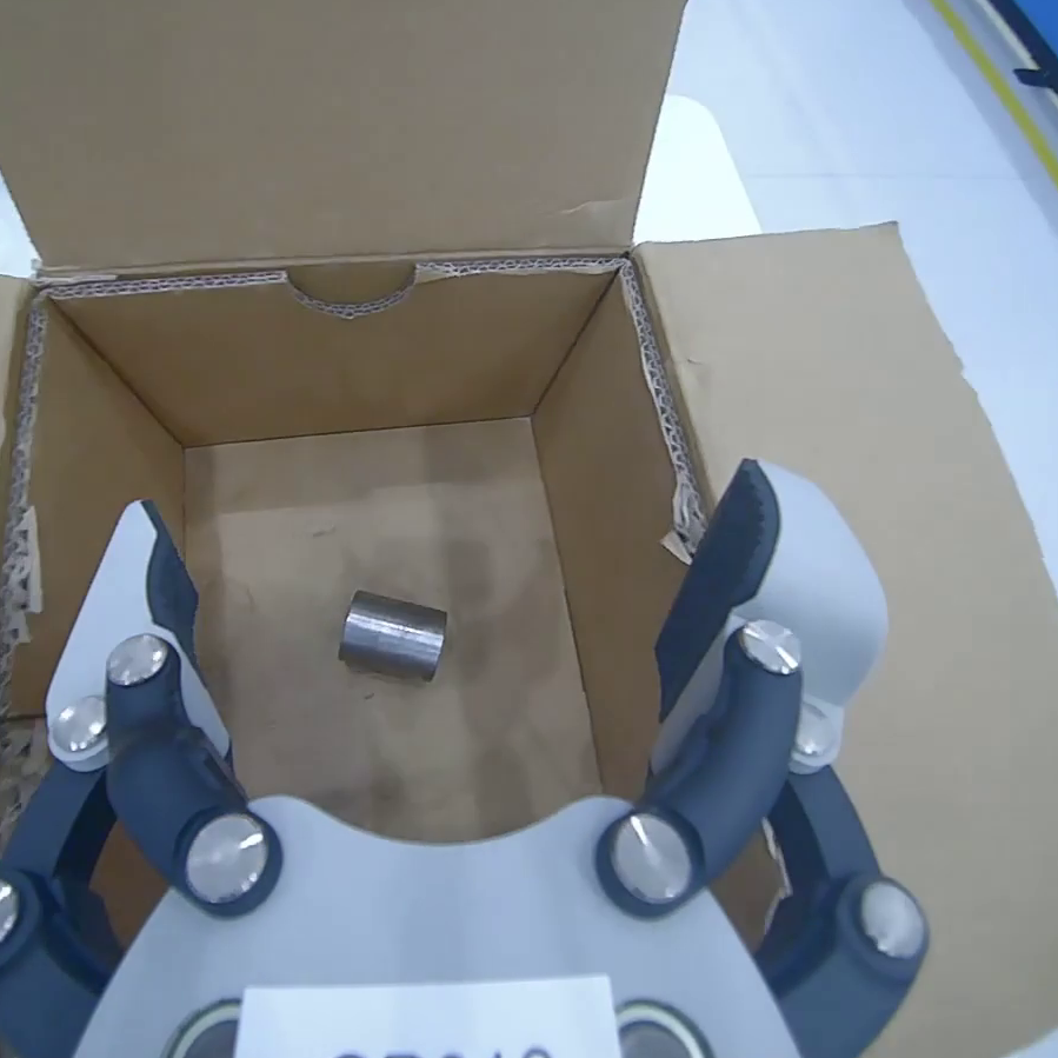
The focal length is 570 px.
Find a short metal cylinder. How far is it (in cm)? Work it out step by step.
Position in the image: (394, 640)
Edge pixels: (343, 626), (443, 650)
Size in the image = √((443 - 343)² + (650 - 626)²) = 103 px
True size ≈ 5.1 cm
Depth = focal length · true size / size in the image = 570 · 5.1 / 103 = 28.2 cm
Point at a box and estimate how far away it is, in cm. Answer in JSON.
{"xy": [344, 353], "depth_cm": 26.7}
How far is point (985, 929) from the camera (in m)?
0.158
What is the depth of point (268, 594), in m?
0.314
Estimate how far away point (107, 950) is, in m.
0.066
